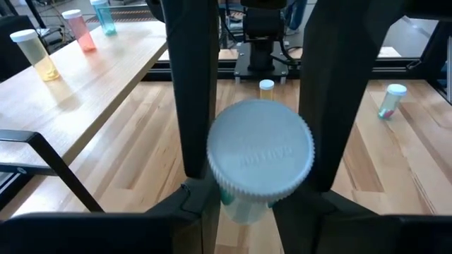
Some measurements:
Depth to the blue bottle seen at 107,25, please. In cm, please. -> 43.7 cm
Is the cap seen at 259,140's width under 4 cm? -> yes
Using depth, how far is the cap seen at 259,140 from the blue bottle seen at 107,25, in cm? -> 48.8 cm
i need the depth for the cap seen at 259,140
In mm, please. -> 62 mm
